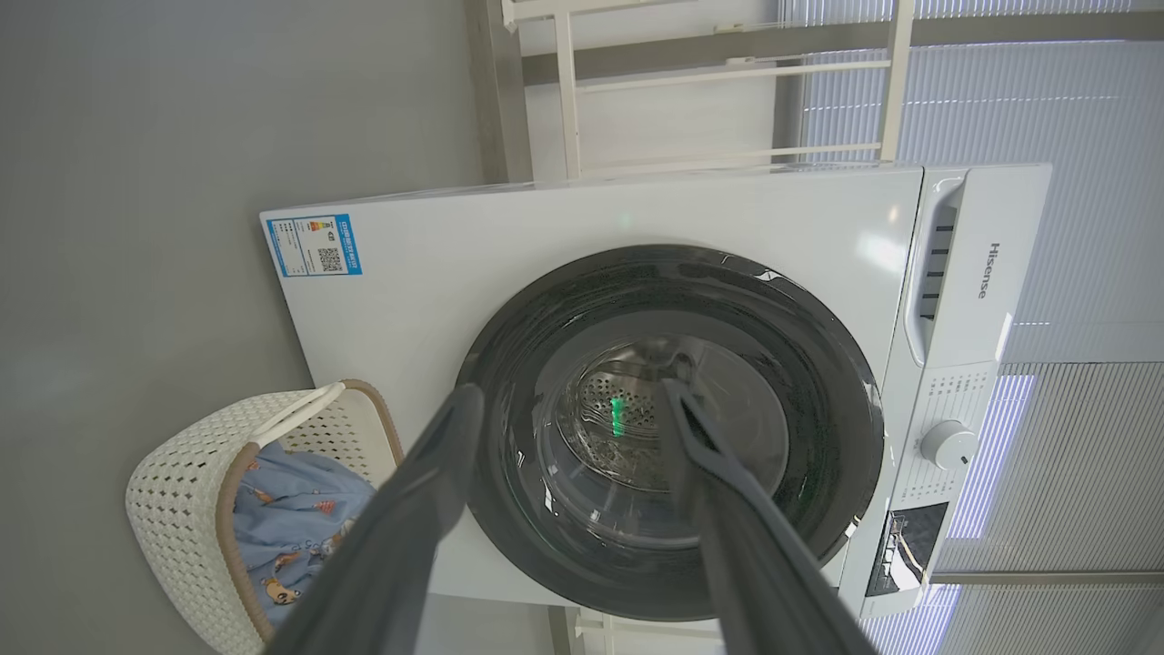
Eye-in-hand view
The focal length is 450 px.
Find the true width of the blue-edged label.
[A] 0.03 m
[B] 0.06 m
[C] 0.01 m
B
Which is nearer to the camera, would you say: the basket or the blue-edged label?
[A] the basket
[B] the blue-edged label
A
